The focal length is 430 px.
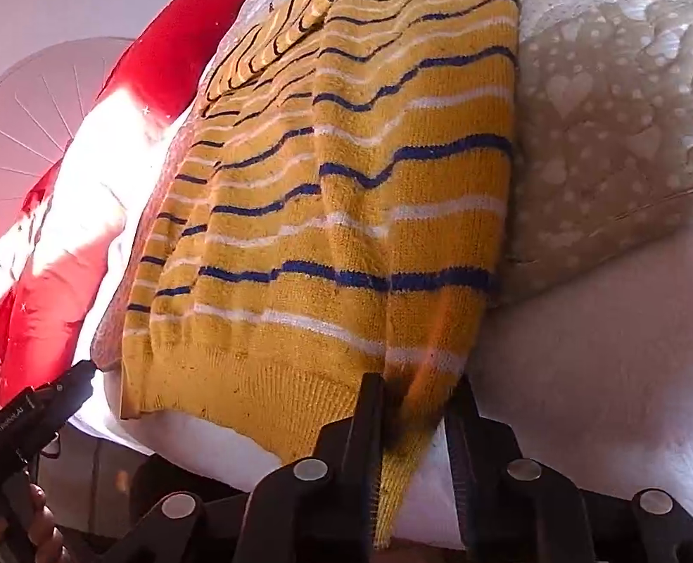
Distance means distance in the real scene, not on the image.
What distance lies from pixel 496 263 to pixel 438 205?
2.5cm

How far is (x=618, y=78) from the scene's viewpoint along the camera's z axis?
0.344ft

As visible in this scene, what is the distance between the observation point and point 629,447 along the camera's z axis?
84 millimetres

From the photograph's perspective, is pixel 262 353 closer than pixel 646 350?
No

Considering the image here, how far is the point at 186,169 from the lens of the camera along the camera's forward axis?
0.361 meters

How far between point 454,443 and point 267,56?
0.368 metres

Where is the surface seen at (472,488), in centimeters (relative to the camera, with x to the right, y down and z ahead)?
(2.2, 3.9, 7.2)

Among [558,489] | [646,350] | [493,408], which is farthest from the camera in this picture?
[493,408]

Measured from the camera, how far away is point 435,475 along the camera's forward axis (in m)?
0.129

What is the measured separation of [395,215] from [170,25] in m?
0.847

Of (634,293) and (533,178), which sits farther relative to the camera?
(533,178)

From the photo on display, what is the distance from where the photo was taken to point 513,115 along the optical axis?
125 millimetres

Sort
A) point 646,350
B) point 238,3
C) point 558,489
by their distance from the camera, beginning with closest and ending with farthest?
point 558,489, point 646,350, point 238,3

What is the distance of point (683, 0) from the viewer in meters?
0.091

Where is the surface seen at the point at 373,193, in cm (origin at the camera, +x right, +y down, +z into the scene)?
(0.9, -3.1, 14.9)

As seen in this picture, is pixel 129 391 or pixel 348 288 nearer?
pixel 348 288

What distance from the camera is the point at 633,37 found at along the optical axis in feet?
0.339

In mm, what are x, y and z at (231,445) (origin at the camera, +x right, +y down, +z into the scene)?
(-63, 87, 213)

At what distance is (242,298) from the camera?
0.199m

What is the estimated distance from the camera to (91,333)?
578 mm

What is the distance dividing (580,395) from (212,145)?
364 mm

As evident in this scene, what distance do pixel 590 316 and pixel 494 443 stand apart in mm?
44

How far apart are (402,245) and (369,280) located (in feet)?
0.054
